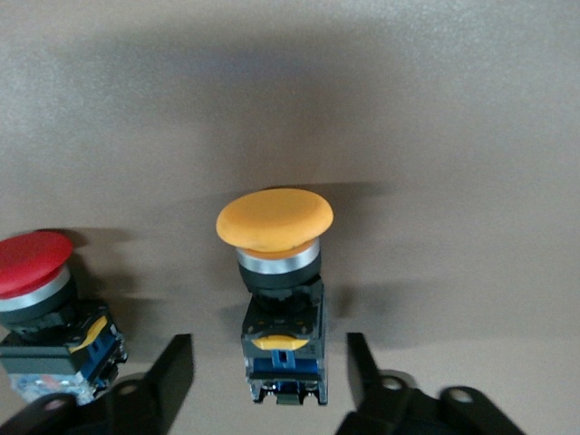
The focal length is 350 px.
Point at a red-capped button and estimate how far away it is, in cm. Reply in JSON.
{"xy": [33, 257], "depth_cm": 13.4}
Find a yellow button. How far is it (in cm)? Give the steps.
Pixel: (273, 219)
Edges: (216, 224), (333, 215)
Span in the image = sqrt((333 - 216)**2 + (224 - 215)**2) = 117 px
True span ~ 3.9 cm
Depth = focal length * true span / span in the image = 350 * 3.9 / 117 = 11.7 cm
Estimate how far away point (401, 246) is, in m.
0.141
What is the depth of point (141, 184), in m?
0.139
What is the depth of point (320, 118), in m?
0.123
